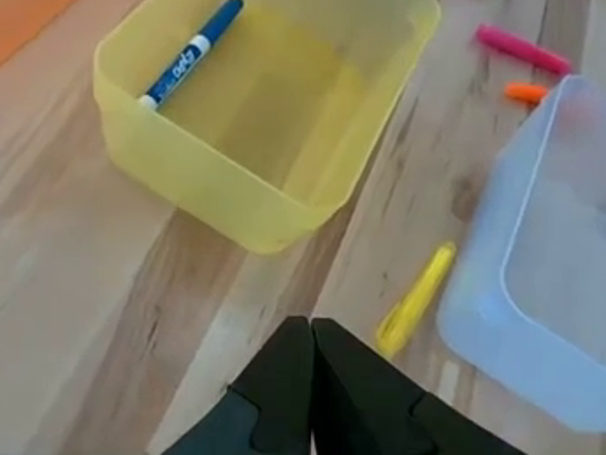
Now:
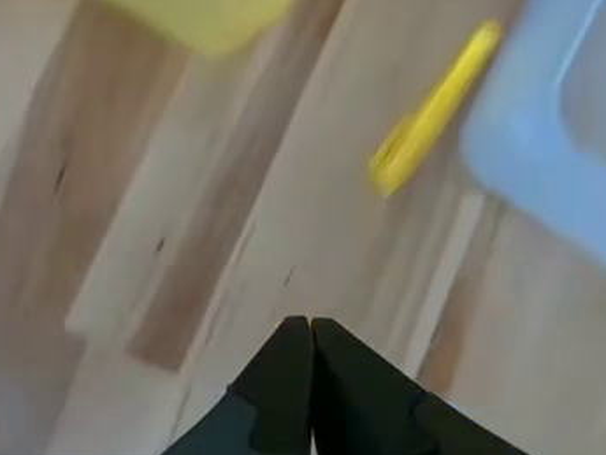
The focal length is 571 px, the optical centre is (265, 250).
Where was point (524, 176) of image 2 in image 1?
[487, 341]
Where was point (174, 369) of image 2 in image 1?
out of view
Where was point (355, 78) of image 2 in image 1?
[359, 276]
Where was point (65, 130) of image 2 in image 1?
[158, 299]
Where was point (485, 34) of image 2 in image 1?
[445, 250]
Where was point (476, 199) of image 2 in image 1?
[454, 368]
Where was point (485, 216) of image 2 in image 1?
[461, 380]
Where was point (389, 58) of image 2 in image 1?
[381, 265]
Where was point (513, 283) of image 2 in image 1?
hidden
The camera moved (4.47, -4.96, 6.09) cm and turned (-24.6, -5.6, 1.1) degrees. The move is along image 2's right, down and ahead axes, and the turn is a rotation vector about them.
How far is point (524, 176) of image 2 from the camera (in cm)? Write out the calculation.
In image 1: (487, 341)
Lens distortion: small
With the camera's turn undone = (487, 341) rotated by (24.6, 5.6, -1.1) degrees = (561, 84)
Parallax in y = 84 - 176 = -92 px
Pixels from centre = 84 - 250 = -166 px
Depth = (focal length * move down - pixels from centre * move ahead) / parallax = (571 * (-4.96) - (-166) * 6.09) / (-92) = (-2832.16 - (-1010.94)) / (-92) = -1821.22 / (-92) = 19.8 cm
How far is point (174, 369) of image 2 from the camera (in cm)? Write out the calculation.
In image 1: out of view, so can't triangulate
Depth by eye: about 20.6 cm
